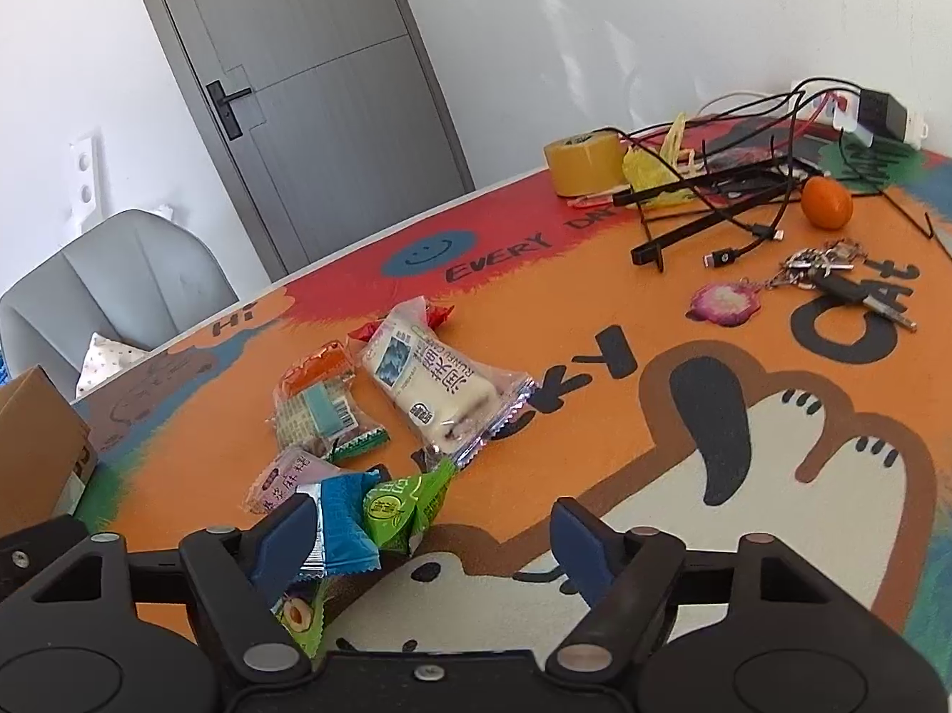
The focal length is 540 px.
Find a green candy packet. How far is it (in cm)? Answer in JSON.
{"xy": [399, 509], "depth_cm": 19.9}
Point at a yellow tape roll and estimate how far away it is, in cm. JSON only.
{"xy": [586, 165], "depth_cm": 47.0}
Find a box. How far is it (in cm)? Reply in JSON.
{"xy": [11, 460], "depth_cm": 27.9}
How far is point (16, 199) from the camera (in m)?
1.472
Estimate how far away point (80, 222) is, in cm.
153.9
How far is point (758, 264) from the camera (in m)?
0.301
